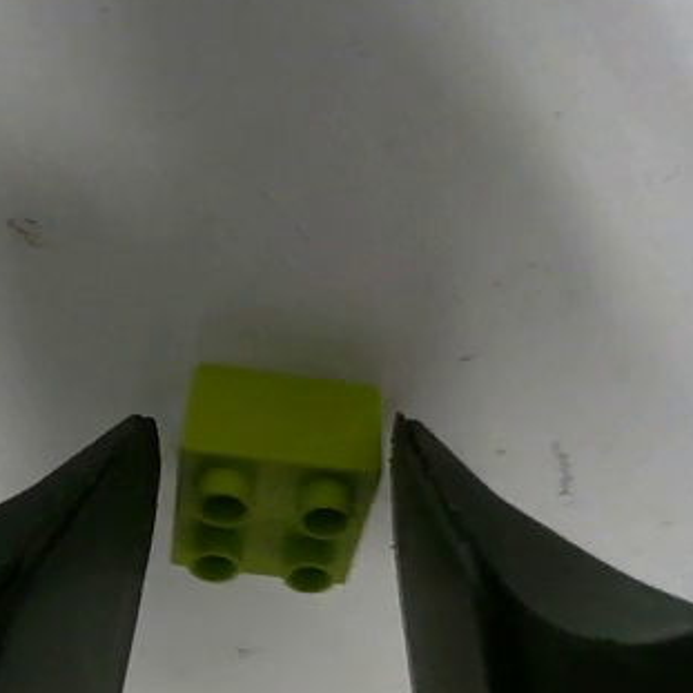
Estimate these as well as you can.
how wide the yellow-green lego is?
[1] 53 mm [2] 158 mm [3] 91 mm [4] 30 mm
Answer: 4
What distance is the yellow-green lego from the camera at?
[1] 231 mm [2] 134 mm
Answer: 2
